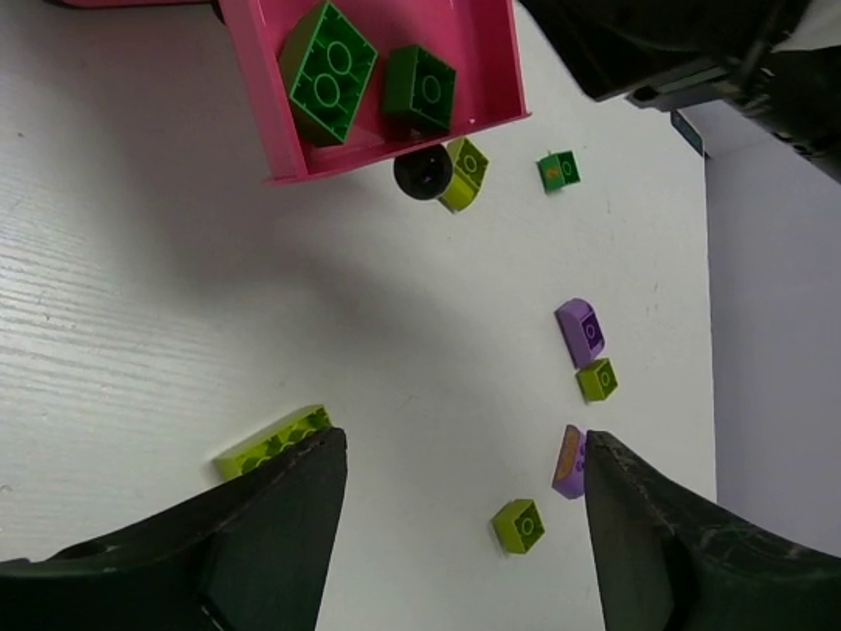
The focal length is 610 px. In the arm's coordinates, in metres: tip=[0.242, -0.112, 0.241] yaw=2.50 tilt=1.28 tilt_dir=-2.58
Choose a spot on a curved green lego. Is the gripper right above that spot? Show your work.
Curved green lego: at (295, 422)
Spot straight below the gripper: (118, 474)
Offset right in the picture ≈ 0.083 m
Offset up in the picture ≈ 0.033 m
Picture right, in the arm's axes = (cos(yaw), sin(yaw)) = (cos(2.50), sin(2.50)) = (-0.801, 0.598)
Picture up, in the arm's axes = (-sin(yaw), cos(yaw)) = (-0.598, -0.801)
Move = offset right * picture right + offset up * picture up = 0.083 * (-0.801, 0.598) + 0.033 * (-0.598, -0.801) = (-0.086, 0.023) m
Target = tip + move = (0.242, -0.112) + (-0.086, 0.023) = (0.156, -0.089) m
Length of the move = sqrt((-0.086)^2 + 0.023^2) = 0.089 m
Lined up (within 0.02 m)? 0.089 >= 0.02, so no
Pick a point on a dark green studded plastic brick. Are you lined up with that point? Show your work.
Dark green studded plastic brick: at (419, 98)
Spot straight below the gripper: (118, 474)
Offset right in the picture ≈ 0.069 m
Offset up in the picture ≈ 0.184 m
Picture right, in the arm's axes = (cos(yaw), sin(yaw)) = (cos(2.50), sin(2.50)) = (-0.801, 0.598)
Picture up, in the arm's axes = (-sin(yaw), cos(yaw)) = (-0.598, -0.801)
Move = offset right * picture right + offset up * picture up = 0.069 * (-0.801, 0.598) + 0.184 * (-0.598, -0.801) = (-0.165, -0.106) m
Target = tip + move = (0.242, -0.112) + (-0.165, -0.106) = (0.077, -0.218) m
Length of the move = sqrt((-0.165)^2 + (-0.106)^2) = 0.196 m
Lined up (within 0.02 m)? 0.196 >= 0.02, so no
